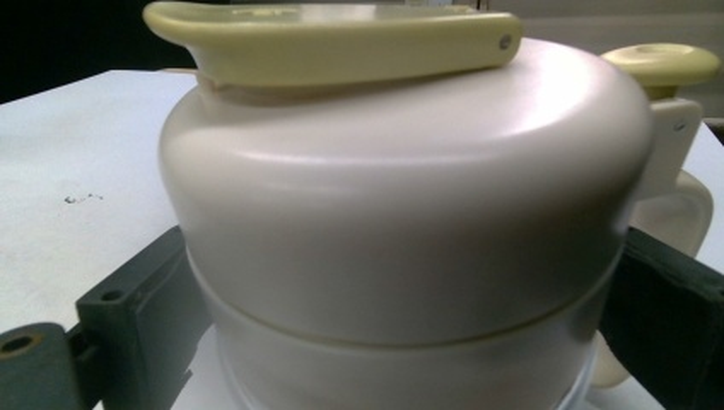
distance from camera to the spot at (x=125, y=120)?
~40.9 centimeters.
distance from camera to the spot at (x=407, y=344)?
~5.2 centimeters.
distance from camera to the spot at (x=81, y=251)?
~22.0 centimeters.
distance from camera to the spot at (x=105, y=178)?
~29.7 centimeters.
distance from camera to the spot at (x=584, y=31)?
~125.6 centimeters.
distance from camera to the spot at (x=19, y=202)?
~27.4 centimeters.
